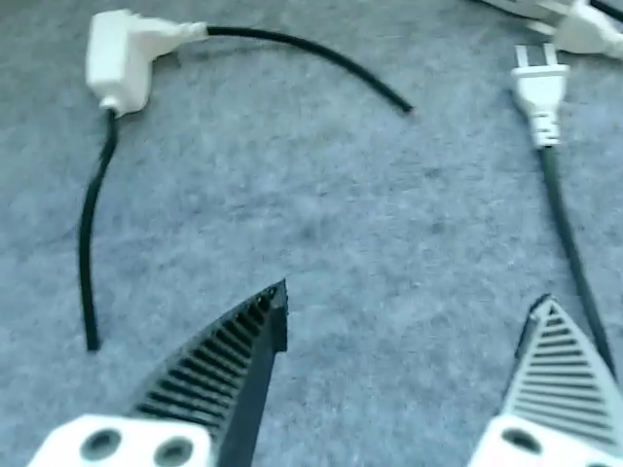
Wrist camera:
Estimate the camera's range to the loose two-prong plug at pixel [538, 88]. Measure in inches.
7.8 inches
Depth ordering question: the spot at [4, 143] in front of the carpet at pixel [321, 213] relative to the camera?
no
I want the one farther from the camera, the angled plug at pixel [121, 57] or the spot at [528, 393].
the angled plug at pixel [121, 57]
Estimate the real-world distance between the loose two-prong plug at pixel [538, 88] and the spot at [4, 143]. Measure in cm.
29.0 centimetres
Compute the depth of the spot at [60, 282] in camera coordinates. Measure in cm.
21.9 centimetres
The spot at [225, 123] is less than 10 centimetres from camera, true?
no
